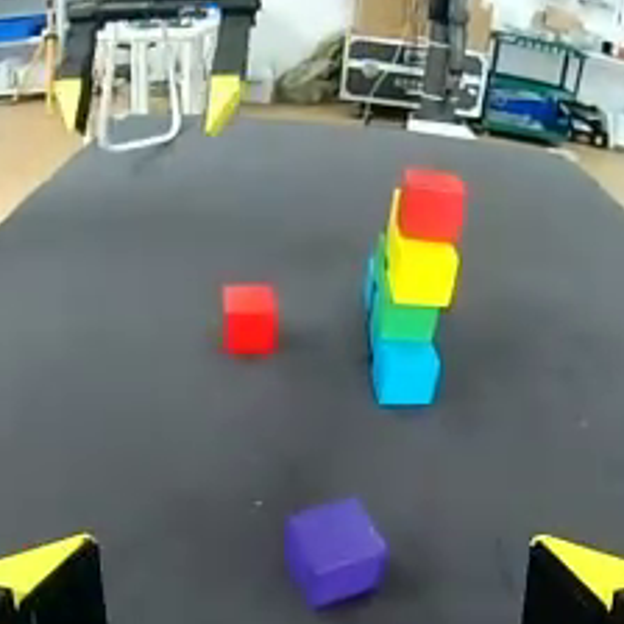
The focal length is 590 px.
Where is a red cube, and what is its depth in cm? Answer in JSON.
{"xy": [252, 310], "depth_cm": 34.1}
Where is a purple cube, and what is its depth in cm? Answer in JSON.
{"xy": [332, 541], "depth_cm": 21.3}
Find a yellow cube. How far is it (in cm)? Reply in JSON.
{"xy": [419, 268], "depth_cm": 29.9}
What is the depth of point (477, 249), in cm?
51.4
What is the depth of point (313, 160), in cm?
66.5
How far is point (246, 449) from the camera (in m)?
0.289
